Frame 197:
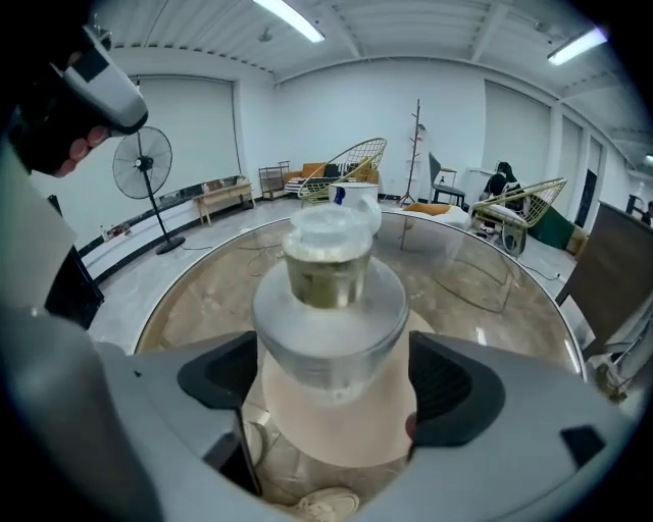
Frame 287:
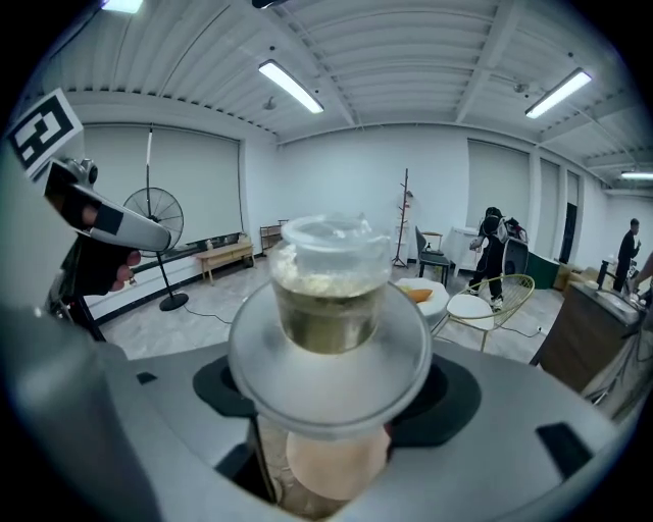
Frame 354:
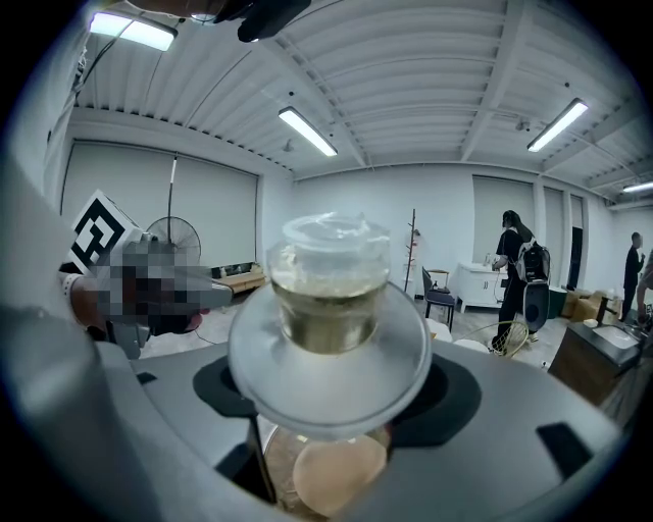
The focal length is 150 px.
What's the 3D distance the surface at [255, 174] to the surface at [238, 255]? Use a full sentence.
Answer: Measured point to point, the surface at [255, 174] and the surface at [238, 255] are 5.9 feet apart.
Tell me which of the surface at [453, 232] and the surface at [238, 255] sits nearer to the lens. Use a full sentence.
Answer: Comparing the surface at [453, 232] and the surface at [238, 255], the smaller distance from the camera belongs to the surface at [453, 232].
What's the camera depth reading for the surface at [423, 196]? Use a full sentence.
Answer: By my estimate, the surface at [423, 196] is 8.5 feet from the camera.
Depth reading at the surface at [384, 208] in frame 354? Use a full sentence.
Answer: Along the camera's viewing axis, the surface at [384, 208] in frame 354 is 9.7 feet out.
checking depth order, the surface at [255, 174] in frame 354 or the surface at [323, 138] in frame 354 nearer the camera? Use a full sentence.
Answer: Between the surface at [255, 174] in frame 354 and the surface at [323, 138] in frame 354, the lens is nearest to the surface at [323, 138] in frame 354.
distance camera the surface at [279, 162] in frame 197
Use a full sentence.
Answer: The z-distance from the camera to the surface at [279, 162] in frame 197 is 10.2 feet.
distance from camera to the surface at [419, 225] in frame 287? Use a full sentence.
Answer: The surface at [419, 225] in frame 287 has a depth from the camera of 8.7 feet.
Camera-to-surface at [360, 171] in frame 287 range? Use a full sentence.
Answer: Measured from the camera, the surface at [360, 171] in frame 287 is 9.2 feet away.
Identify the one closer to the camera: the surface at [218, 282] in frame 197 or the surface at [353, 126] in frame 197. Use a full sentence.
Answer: Between the surface at [218, 282] in frame 197 and the surface at [353, 126] in frame 197, the one closer to the camera is the surface at [218, 282] in frame 197.
